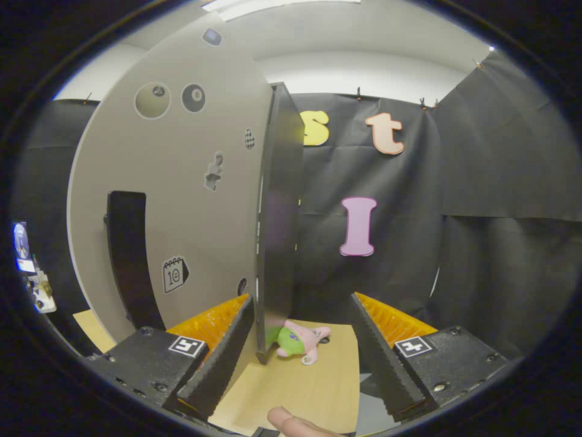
Query: At what distance from the camera does point x=338, y=329 appear? [meters]
Result: 0.73m
Query: What's the depth to point x=321, y=204? [meters]
Result: 0.94m
Query: Give me the range from the camera to point x=308, y=276. [meters]
Result: 0.95m
Query: Where along the depth axis is point x=448, y=174, counting from the camera? [meters]
Result: 0.71m
Query: For this image, determine the depth of point x=326, y=237. [meters]
Result: 0.93m
